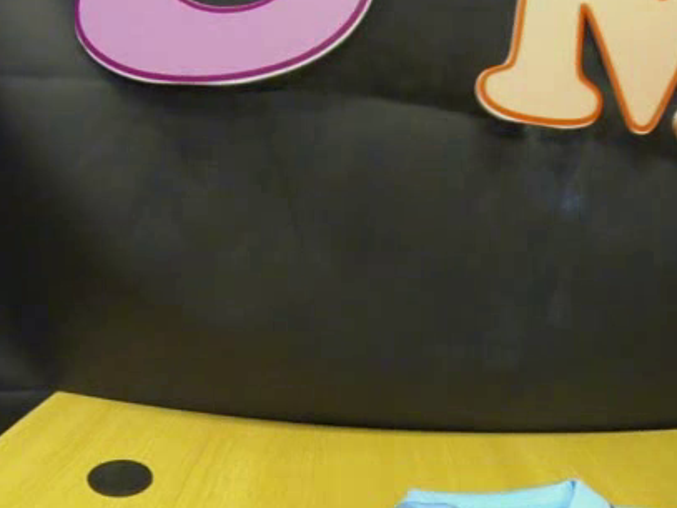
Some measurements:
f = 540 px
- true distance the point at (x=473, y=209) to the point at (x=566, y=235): 8.6 centimetres
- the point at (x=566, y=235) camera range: 42.0 centimetres
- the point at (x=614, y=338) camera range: 43.5 centimetres
